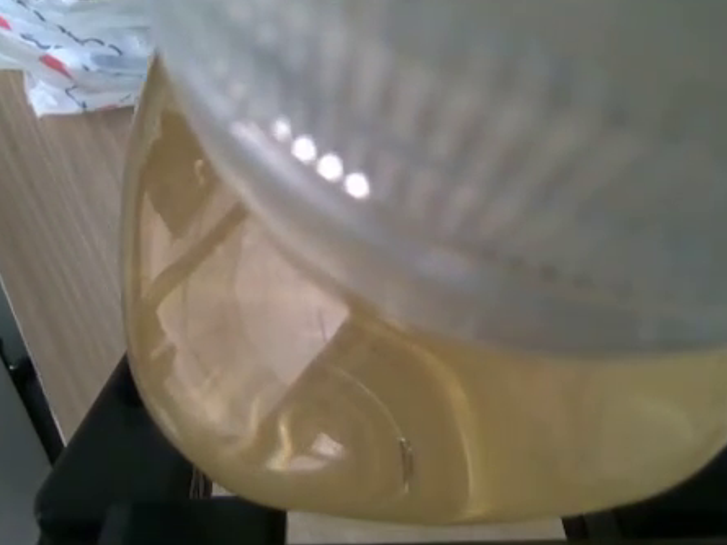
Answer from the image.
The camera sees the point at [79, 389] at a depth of 10.8 inches.
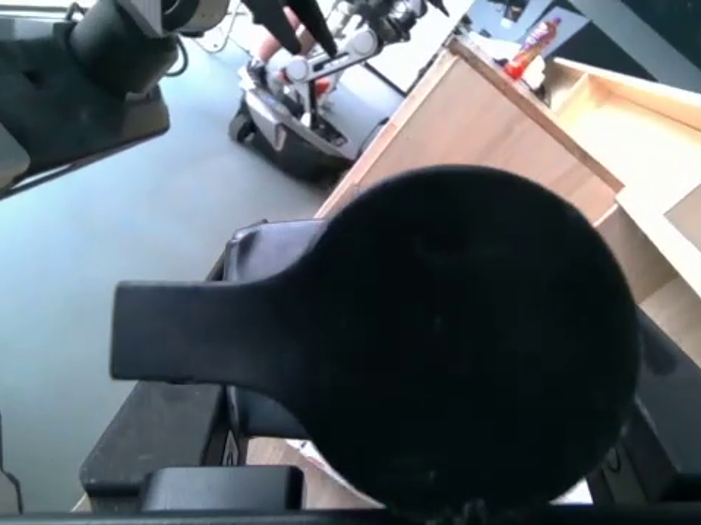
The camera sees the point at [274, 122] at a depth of 88.3 inches.
